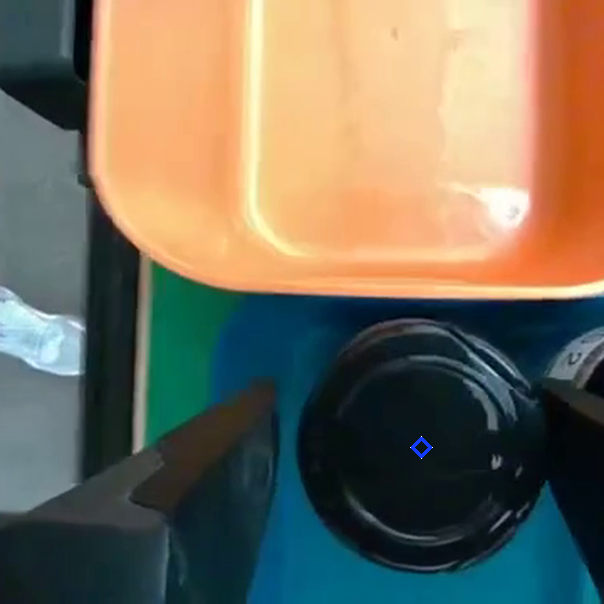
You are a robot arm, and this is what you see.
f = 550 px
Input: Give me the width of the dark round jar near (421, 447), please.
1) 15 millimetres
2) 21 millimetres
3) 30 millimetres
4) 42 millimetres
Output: 4
